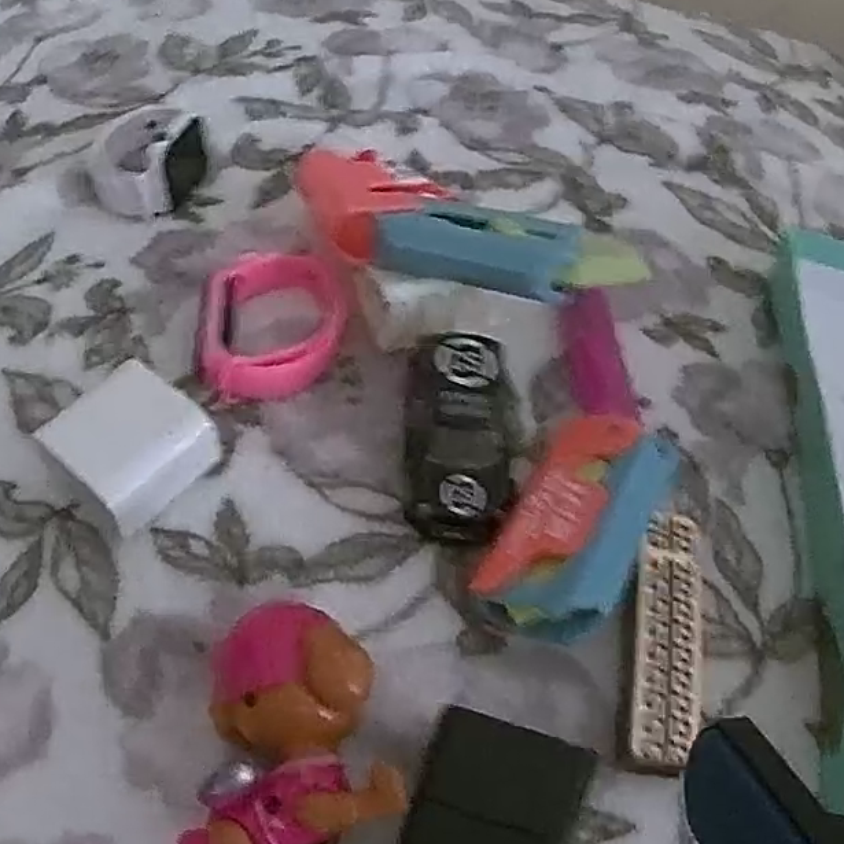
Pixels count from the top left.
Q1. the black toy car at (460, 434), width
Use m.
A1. roughly 0.036 m

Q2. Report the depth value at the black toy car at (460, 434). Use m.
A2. Looks like 0.250 m.

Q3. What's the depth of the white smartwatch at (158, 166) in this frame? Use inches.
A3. That's 12.5 in.

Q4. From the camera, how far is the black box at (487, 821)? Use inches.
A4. I'd estimate 7.3 in.

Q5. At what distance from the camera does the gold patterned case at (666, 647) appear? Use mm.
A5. It's 221 mm away.

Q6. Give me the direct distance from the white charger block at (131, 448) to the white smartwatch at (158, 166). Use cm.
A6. Roughly 13.9 cm in a straight line.

